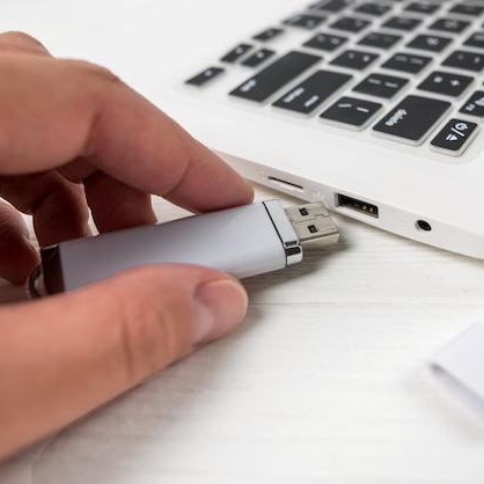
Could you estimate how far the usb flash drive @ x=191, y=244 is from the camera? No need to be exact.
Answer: It's about 7 inches away.
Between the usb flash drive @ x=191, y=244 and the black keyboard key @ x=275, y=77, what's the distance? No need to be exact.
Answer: About 3 inches apart.
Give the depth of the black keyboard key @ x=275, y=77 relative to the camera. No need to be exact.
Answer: The depth is 10 inches.
